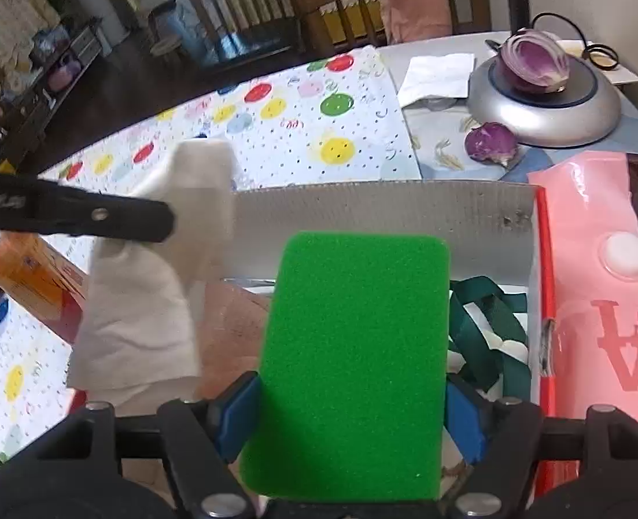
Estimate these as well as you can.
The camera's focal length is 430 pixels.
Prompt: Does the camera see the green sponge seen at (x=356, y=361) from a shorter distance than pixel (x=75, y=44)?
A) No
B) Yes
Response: B

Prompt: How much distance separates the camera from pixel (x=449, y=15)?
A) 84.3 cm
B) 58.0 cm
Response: A

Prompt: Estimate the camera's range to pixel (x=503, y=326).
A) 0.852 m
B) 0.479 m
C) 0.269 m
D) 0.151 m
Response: C

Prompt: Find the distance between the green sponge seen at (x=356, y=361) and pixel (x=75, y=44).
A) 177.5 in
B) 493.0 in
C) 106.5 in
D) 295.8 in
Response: A

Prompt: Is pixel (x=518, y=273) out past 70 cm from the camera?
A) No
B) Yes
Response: A

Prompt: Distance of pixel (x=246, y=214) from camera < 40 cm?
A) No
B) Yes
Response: B

